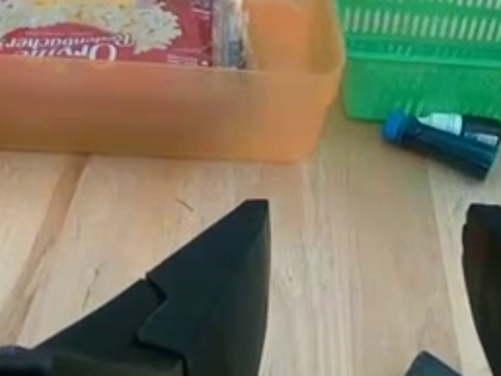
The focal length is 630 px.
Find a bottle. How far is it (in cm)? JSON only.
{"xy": [459, 150], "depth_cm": 35.5}
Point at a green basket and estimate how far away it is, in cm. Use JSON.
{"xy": [462, 36], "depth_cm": 45.1}
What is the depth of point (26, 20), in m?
0.353
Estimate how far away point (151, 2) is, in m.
0.383
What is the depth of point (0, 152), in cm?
33.5
